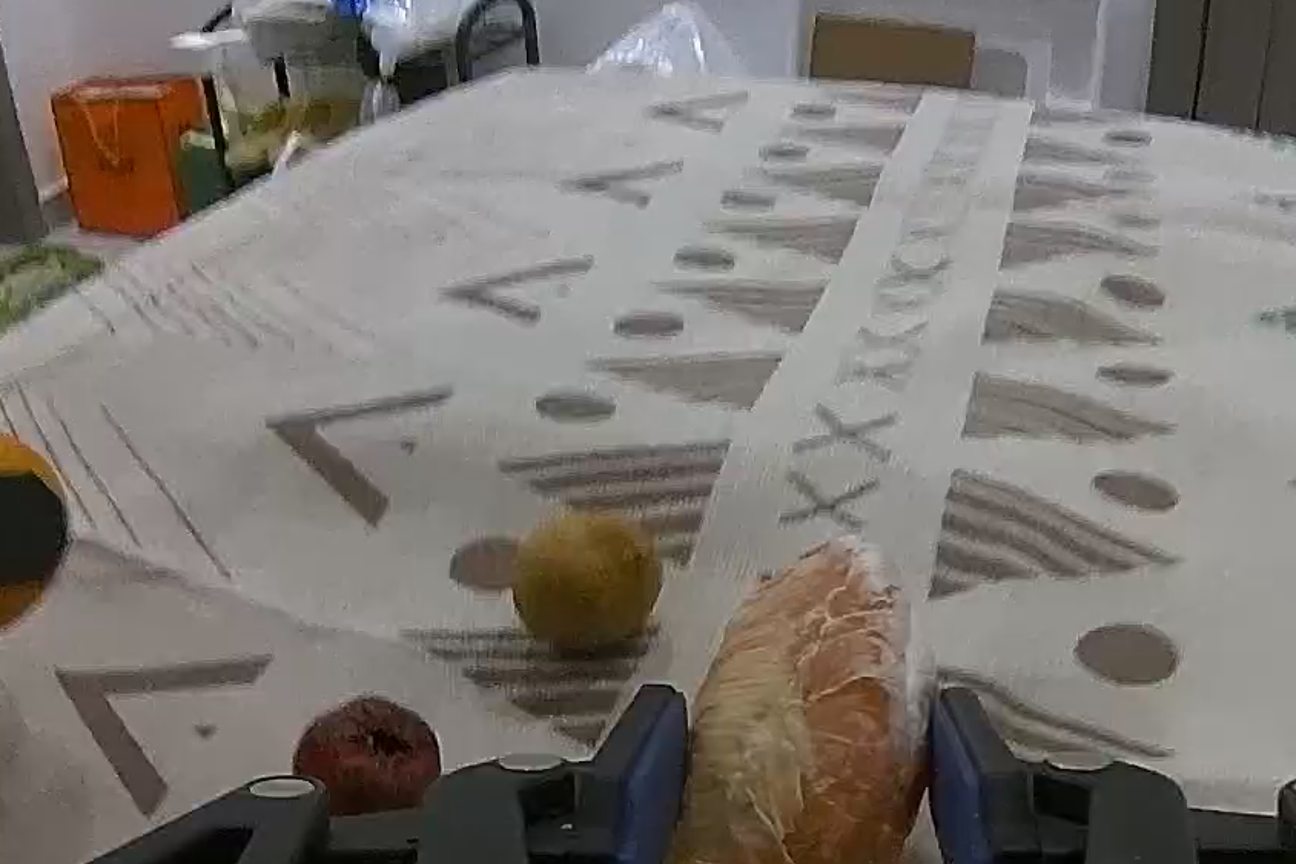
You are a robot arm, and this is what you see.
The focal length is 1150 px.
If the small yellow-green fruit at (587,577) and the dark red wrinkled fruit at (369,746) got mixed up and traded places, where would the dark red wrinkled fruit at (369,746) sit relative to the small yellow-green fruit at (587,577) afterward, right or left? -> right
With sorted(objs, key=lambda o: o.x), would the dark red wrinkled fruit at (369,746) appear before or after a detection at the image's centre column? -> before
